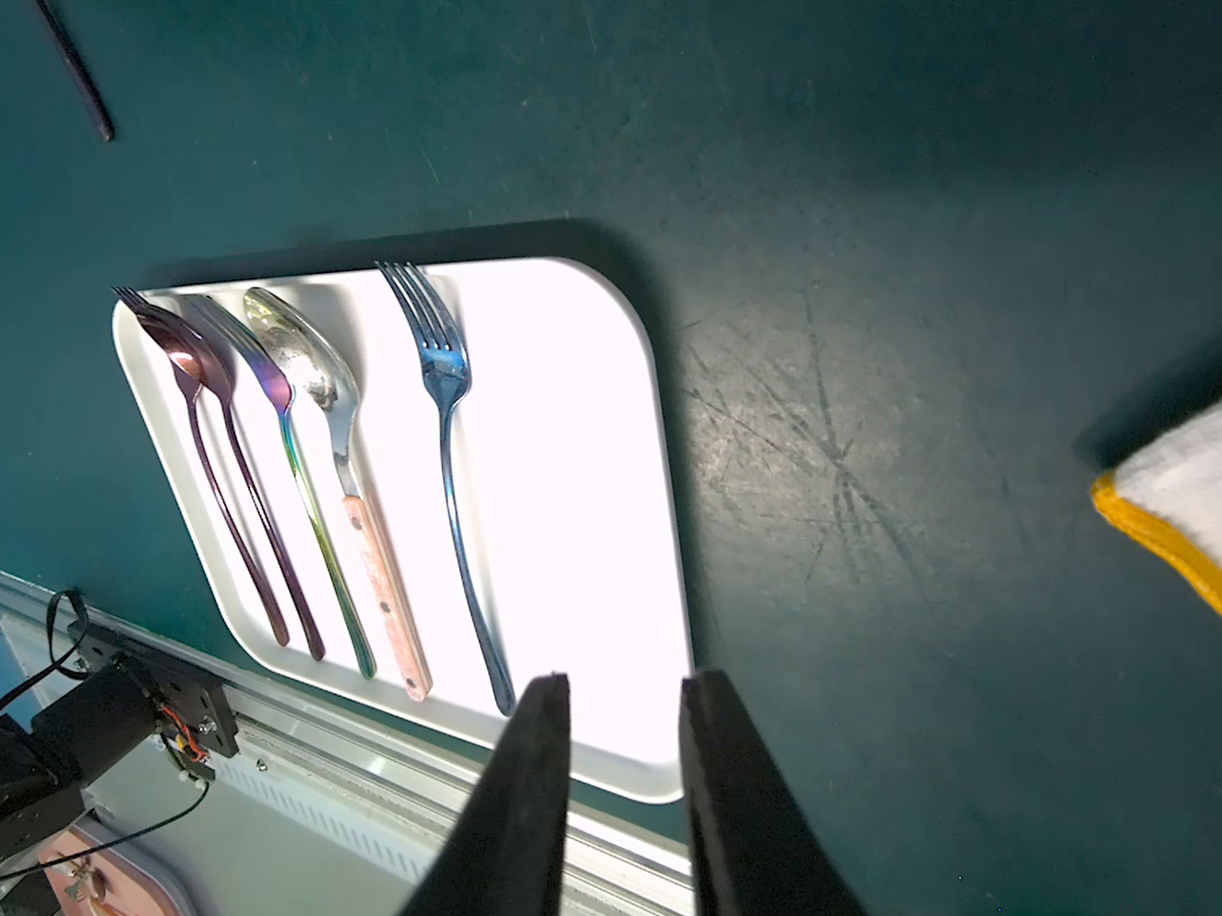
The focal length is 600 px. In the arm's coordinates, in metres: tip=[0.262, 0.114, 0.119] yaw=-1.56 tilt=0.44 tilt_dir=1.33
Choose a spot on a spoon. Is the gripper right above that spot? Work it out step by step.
Spoon: pixel (296, 344)
Spot straight below the gripper: (774, 441)
Offset right in the picture ≈ -0.197 m
Offset up in the picture ≈ 0.009 m
Picture right, in the arm's axes = (cos(yaw), sin(yaw)) = (cos(-1.56), sin(-1.56)) = (0.011, -1.000)
Picture up, in the arm's axes = (-sin(yaw), cos(yaw)) = (1.000, 0.011)
Move = offset right × picture right + offset up × picture up = -0.197 × (0.011, -1.000) + 0.009 × (1.000, 0.011) = (0.007, 0.197) m
Goal = tip + move = (0.262, 0.114) + (0.007, 0.197) = (0.269, 0.311) m
Distance to move = √(0.007² + 0.197²) = 0.197 m
Lined up (within 0.02 m)? 0.197 ≥ 0.02, so no
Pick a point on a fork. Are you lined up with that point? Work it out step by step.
Fork: pixel (432, 322)
Spot straight below the gripper: (774, 441)
Offset right in the picture ≈ -0.129 m
Offset up in the picture ≈ 0.023 m
Picture right, in the arm's axes = (cos(yaw), sin(yaw)) = (cos(-1.56), sin(-1.56)) = (0.011, -1.000)
Picture up, in the arm's axes = (-sin(yaw), cos(yaw)) = (1.000, 0.011)
Move = offset right × picture right + offset up × picture up = -0.129 × (0.011, -1.000) + 0.023 × (1.000, 0.011) = (0.022, 0.129) m
Goal = tip + move = (0.262, 0.114) + (0.022, 0.129) = (0.284, 0.243) m
Distance to move = √(0.022² + 0.129²) = 0.131 m
Lined up (within 0.02 m)? 0.131 ≥ 0.02, so no
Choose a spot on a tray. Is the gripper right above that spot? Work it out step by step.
Tray: pixel (557, 421)
Spot straight below the gripper: (774, 441)
Offset right in the picture ≈ -0.078 m
Offset up in the picture ≈ -0.007 m (measured in the arm's xy plane; from this camera angle, the point appears above the landing spot)
Picture right, in the arm's axes = (cos(yaw), sin(yaw)) = (cos(-1.56), sin(-1.56)) = (0.011, -1.000)
Picture up, in the arm's axes = (-sin(yaw), cos(yaw)) = (1.000, 0.011)
Move = offset right × picture right + offset up × picture up = -0.078 × (0.011, -1.000) + (-0.007) × (1.000, 0.011) = (-0.008, 0.078) m
Goal = tip + move = (0.262, 0.114) + (-0.008, 0.078) = (0.254, 0.192) m
Distance to move = √((-0.008)² + 0.078²) = 0.078 m
Lined up (within 0.02 m)? 0.078 ≥ 0.02, so no
